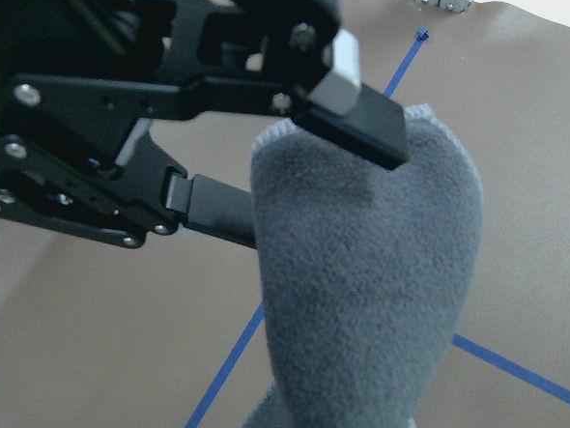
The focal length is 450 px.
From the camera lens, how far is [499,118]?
0.490m

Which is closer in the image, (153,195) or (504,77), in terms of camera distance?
(153,195)

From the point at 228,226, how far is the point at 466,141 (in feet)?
1.239

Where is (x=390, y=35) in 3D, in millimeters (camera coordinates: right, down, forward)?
(134, -227, 565)

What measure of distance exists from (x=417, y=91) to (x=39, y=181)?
1.499 feet

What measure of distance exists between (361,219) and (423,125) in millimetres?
45

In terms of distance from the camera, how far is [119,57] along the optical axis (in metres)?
0.111

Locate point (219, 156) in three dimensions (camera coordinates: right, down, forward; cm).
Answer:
(-7.7, -6.9, 52.9)

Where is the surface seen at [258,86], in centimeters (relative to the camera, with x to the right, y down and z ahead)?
(-0.7, -3.2, 11.3)

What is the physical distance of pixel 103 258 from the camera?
49.6 cm

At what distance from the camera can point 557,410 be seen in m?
0.367

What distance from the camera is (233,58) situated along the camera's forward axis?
0.124 meters

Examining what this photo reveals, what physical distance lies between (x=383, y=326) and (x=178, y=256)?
363 mm

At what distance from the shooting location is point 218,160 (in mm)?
527

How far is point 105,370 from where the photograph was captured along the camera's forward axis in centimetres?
44.2

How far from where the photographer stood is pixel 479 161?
47.3 cm

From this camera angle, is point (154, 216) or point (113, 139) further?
point (154, 216)

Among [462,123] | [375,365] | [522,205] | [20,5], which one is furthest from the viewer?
[462,123]

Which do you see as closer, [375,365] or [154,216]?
[375,365]

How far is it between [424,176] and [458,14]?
19.31 inches

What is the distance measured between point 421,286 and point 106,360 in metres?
0.387

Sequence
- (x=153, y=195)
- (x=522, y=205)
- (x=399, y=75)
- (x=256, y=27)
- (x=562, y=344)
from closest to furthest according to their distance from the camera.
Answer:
(x=256, y=27), (x=153, y=195), (x=562, y=344), (x=522, y=205), (x=399, y=75)

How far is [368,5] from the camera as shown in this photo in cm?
59.3
